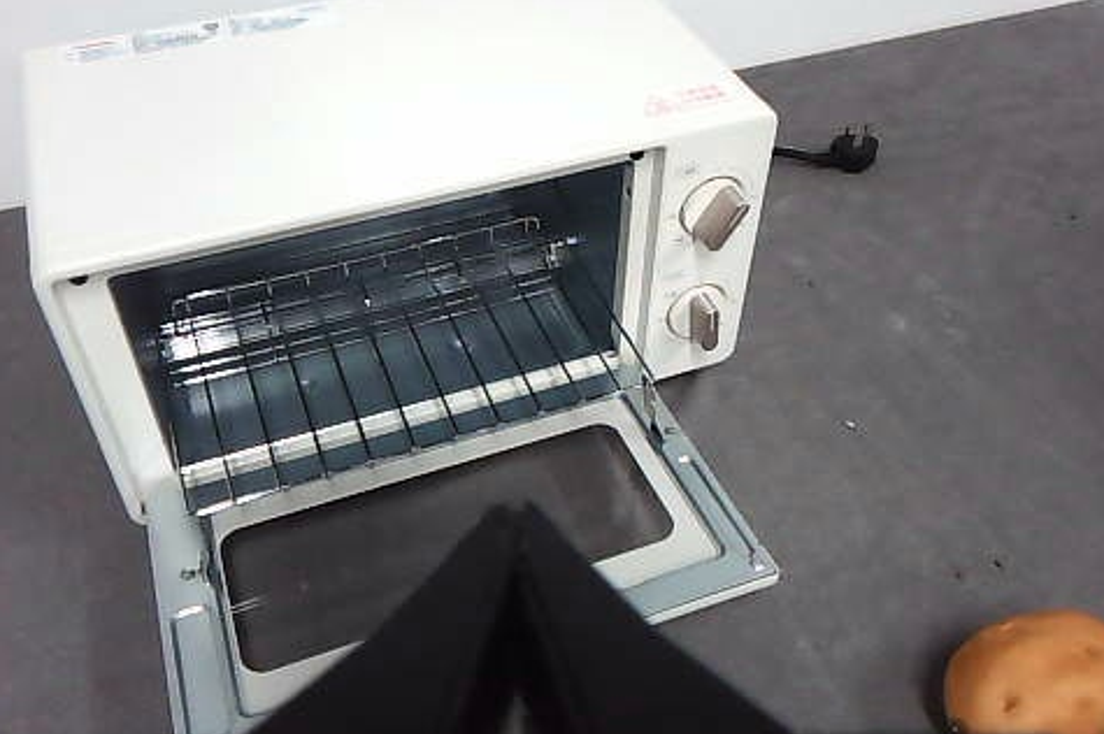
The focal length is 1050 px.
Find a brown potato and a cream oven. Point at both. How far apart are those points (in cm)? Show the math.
Brown potato: at (1047, 677), depth ≈ 46.5 cm
Cream oven: at (380, 212), depth ≈ 48.5 cm
Offset across the image ≈ 36.0 cm
Depth offset = 48.5 - 46.5 = 2.0 cm
Total distance = √(offset across the image² + depth offset²) = √(36.0² + 2.0²) = 36.1 cm
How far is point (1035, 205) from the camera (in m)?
0.805
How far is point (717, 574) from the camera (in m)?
0.522
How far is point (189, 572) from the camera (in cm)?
52.0
